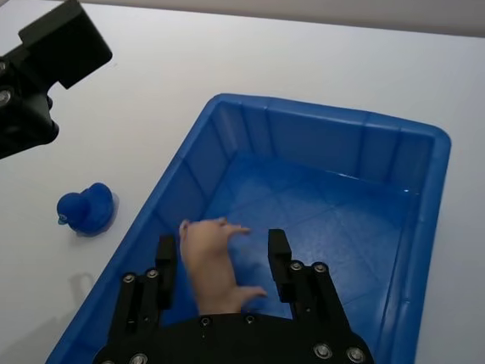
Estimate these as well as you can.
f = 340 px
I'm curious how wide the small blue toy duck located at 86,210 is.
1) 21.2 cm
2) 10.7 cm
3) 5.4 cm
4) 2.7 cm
3)
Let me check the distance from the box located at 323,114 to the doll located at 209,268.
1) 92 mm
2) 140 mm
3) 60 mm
2)
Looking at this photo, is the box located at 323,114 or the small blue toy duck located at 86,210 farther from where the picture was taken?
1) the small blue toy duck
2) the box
1)
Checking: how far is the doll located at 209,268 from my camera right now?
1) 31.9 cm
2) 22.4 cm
2)
